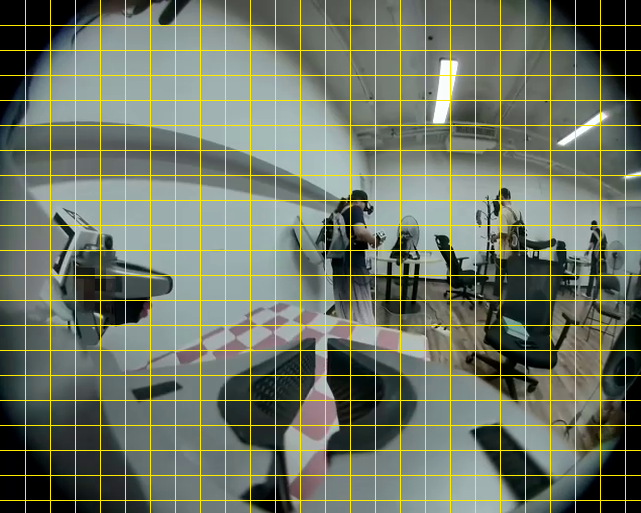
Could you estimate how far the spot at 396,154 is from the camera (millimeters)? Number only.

2922

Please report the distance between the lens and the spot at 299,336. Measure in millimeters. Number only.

410

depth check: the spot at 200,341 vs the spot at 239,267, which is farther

spot at 239,267

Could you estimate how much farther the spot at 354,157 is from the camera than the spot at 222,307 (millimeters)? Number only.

1622

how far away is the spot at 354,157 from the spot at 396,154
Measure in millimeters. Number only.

1397

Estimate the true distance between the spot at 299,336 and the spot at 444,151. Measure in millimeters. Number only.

4199

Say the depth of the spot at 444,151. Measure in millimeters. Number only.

2392

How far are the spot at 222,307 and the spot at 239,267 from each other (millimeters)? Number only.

256

